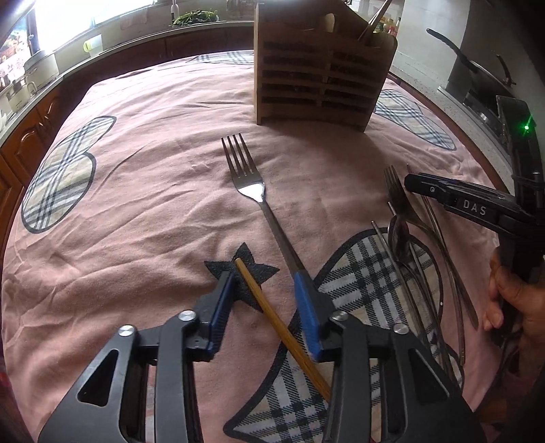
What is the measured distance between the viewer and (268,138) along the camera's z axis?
0.20 meters

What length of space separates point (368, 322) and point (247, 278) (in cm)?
8.6

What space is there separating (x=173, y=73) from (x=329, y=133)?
34.6 centimetres

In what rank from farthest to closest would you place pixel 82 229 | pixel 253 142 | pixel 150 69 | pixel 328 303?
pixel 150 69
pixel 253 142
pixel 82 229
pixel 328 303

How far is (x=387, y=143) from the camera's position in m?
0.22

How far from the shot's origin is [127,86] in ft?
0.99

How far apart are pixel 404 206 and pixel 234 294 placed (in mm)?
166

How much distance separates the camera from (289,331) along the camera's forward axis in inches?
4.41

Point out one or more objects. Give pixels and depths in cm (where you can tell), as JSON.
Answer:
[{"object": "bamboo chopstick", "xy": [283, 327], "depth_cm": 11.1}, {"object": "pan", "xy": [477, 72]}, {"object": "wooden utensil holder", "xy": [324, 75], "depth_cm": 16.9}, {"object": "steel fork", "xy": [252, 184], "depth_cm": 16.6}]

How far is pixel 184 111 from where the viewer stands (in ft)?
0.74

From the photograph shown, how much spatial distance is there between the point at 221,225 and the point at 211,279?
3.8 cm

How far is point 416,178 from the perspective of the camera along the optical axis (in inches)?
6.34

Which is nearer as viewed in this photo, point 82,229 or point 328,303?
point 328,303

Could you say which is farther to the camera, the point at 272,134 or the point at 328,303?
the point at 272,134

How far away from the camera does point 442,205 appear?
0.17 m

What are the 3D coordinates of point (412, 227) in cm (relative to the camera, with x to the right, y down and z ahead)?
(13.5, 0.3, 15.4)

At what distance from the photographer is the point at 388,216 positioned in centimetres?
15.8

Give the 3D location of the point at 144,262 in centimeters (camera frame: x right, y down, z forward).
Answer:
(-7.7, 2.5, 12.1)
